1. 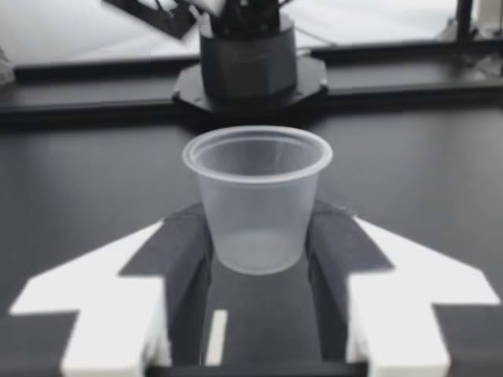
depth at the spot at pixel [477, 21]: 0.766 meters.
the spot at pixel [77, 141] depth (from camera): 0.597 meters.
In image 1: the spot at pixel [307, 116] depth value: 0.604 meters.
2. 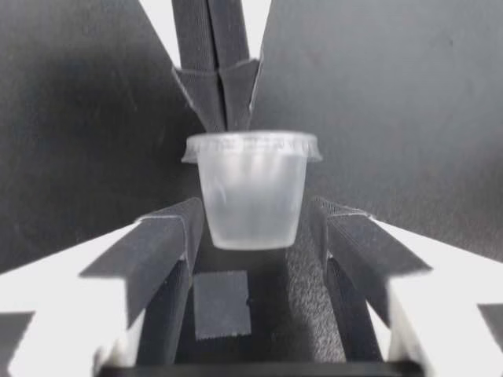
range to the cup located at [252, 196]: 0.141 meters.
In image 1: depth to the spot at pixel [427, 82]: 0.657 meters.
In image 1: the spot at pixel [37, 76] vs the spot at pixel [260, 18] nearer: The spot at pixel [260, 18].
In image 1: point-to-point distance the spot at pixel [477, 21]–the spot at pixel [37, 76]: 0.691 meters.
